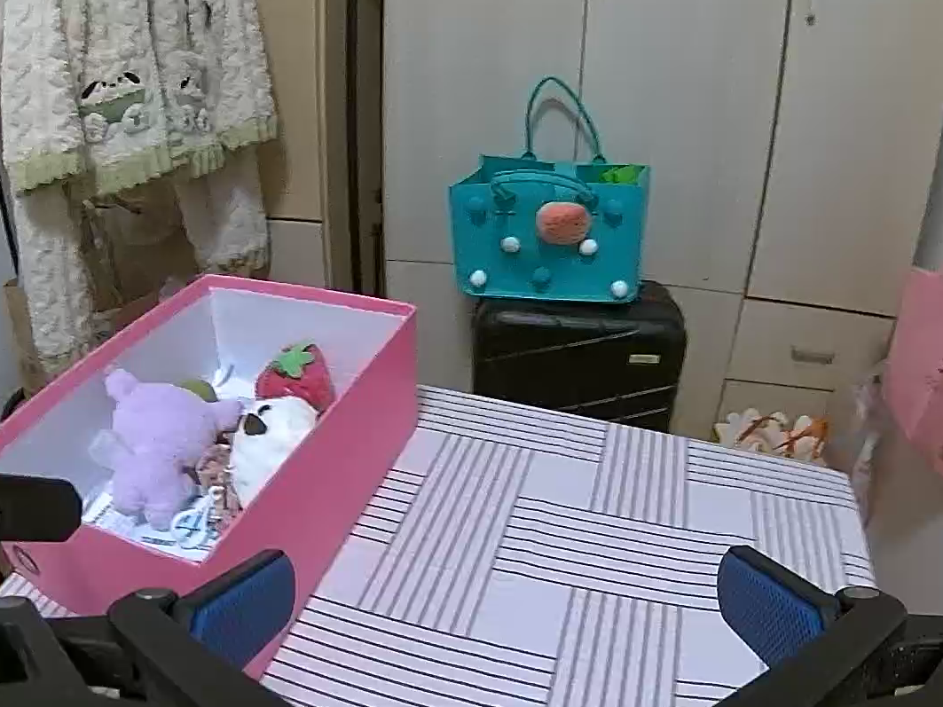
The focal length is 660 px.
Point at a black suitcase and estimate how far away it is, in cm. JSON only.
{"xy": [604, 361], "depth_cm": 103.8}
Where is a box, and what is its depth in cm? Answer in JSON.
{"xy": [225, 321], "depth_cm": 53.3}
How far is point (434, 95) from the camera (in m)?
1.043
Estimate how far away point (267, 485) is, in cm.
30.6
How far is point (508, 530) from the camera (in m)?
0.443
